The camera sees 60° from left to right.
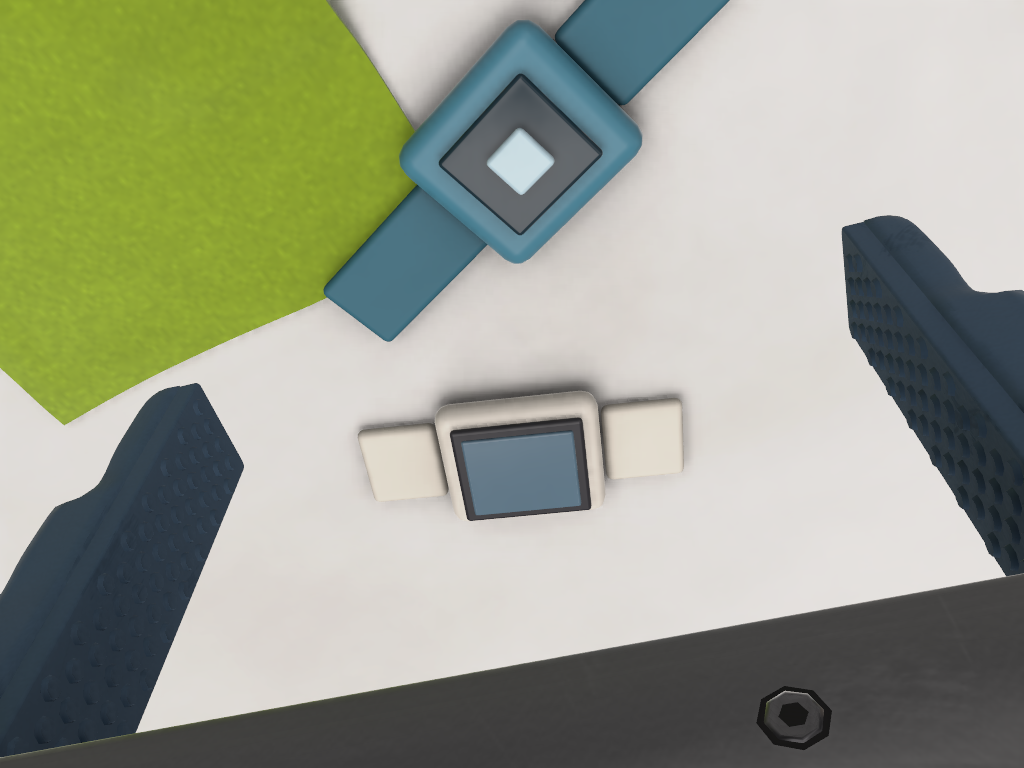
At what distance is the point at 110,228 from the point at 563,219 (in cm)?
13.9

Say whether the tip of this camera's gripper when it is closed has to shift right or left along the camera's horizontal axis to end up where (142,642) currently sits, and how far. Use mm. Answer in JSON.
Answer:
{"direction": "left", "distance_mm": 53}

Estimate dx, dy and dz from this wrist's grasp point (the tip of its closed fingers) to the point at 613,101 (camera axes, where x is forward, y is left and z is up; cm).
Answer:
(9.0, -2.7, 7.3)

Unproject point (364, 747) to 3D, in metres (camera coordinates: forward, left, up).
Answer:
(0.067, 0.011, -0.027)

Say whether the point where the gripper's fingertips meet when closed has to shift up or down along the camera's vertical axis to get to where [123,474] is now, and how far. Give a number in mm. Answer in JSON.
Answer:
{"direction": "down", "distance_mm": 19}

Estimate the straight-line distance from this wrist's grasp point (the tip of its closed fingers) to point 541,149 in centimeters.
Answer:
10.4

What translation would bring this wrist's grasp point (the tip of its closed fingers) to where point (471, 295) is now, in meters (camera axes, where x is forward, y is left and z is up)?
(0.132, 0.014, 0.024)

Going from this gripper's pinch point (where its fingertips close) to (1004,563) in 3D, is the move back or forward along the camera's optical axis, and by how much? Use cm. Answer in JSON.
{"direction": "back", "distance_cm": 5.4}

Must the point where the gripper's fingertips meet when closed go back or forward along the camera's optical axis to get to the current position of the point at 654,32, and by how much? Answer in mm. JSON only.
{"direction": "forward", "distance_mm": 83}

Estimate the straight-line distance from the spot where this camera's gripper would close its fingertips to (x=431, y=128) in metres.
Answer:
0.11

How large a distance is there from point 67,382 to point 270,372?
0.07 m

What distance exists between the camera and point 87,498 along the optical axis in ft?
0.43

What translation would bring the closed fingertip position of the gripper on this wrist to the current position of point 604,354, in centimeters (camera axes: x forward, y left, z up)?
(14.4, -3.0, 0.5)

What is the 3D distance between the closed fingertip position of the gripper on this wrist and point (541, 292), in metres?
0.13

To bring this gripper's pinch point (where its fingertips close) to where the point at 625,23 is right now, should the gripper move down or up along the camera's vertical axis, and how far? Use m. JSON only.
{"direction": "up", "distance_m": 0.091}

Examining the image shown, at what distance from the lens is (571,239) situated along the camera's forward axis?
0.28 m

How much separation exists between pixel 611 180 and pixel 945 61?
97mm

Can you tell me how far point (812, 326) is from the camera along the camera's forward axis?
292 mm

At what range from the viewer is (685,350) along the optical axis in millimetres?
297

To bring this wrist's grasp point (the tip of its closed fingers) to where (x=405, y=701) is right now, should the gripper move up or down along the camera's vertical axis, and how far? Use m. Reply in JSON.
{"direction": "down", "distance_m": 0.030}
